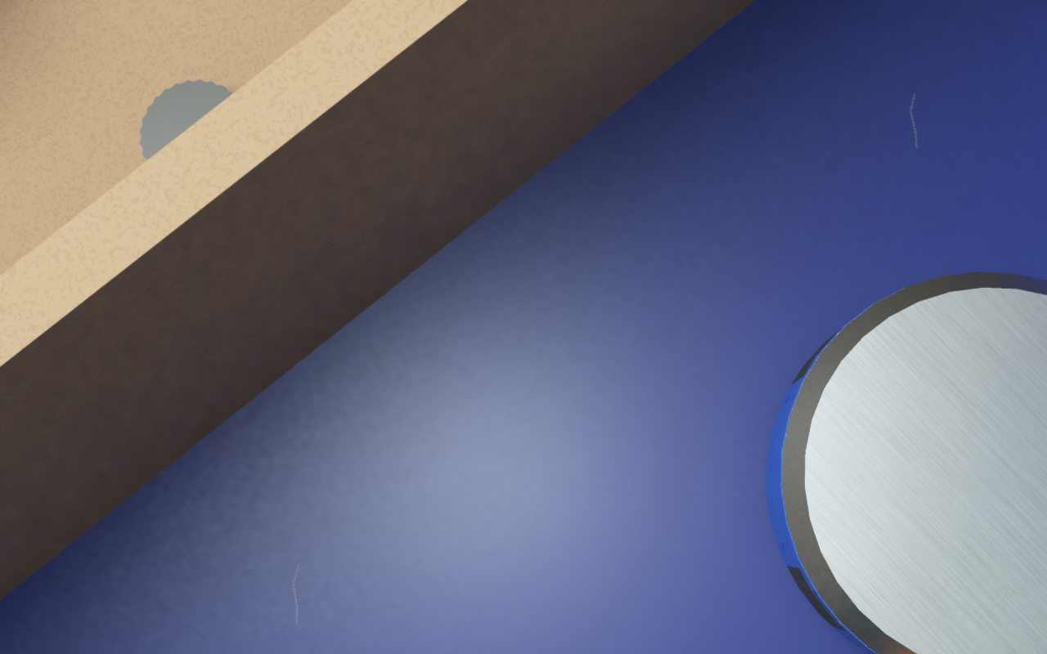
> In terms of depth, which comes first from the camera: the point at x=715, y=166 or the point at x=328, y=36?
point at x=328, y=36
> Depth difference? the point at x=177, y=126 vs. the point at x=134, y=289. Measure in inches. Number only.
4.1
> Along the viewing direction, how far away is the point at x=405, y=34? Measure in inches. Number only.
8.2
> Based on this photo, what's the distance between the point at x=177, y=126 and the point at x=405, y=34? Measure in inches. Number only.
4.9
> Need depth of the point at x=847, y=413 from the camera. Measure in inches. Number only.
11.1
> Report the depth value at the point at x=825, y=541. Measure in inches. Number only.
10.9
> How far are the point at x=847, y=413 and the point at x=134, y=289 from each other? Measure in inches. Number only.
5.6
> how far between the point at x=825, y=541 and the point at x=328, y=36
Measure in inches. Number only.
5.6
